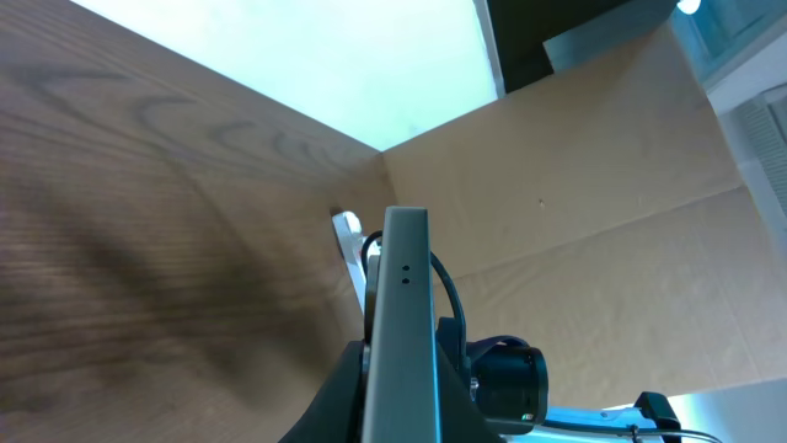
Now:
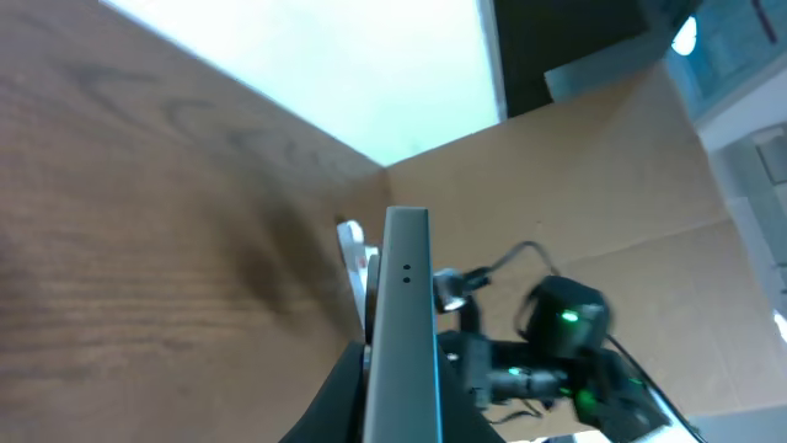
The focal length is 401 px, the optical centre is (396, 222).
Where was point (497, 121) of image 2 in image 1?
[495, 97]
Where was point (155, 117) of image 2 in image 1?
[121, 118]
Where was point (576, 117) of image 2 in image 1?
[577, 88]
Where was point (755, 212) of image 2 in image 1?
[768, 174]
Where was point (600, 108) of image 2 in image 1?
[602, 77]
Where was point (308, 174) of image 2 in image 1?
[298, 165]
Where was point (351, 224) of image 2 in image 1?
[347, 215]
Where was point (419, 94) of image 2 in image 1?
[410, 73]
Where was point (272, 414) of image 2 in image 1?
[270, 420]
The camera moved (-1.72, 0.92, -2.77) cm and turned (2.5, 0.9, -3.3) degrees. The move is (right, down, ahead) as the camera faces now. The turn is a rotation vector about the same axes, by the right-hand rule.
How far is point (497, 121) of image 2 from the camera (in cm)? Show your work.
Same point in image 1: (495, 97)
Lens distortion: small
With the camera's turn undone = (495, 97) rotated by (-2.5, -0.9, 3.3) degrees = (494, 122)
Shift in x = 494 - 497 = -3 px, too small to triangulate
Depth by eye: about 109.4 cm
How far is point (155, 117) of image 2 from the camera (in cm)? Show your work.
Same point in image 1: (121, 118)
Lens distortion: small
With the camera's turn undone = (121, 118) rotated by (-2.5, -0.9, 3.3) degrees = (121, 120)
Shift in x = 121 - 155 = -34 px
Pixels from centre = 121 - 396 = -275 px
Depth = (focal length * move right - pixels from centre * move ahead) / shift = (401 * (-1.72) - (-275) * (-2.77)) / (-34) = (-689.72 - 761.75) / (-34) = -1451.47 / (-34) = 42.7 cm
